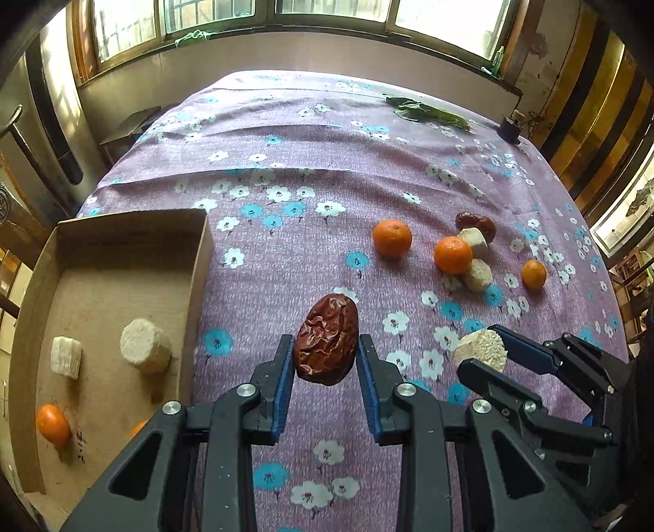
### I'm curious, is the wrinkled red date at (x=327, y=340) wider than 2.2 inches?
no

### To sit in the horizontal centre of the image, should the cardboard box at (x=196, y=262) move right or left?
right

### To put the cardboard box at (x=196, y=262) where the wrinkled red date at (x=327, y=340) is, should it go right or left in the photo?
right

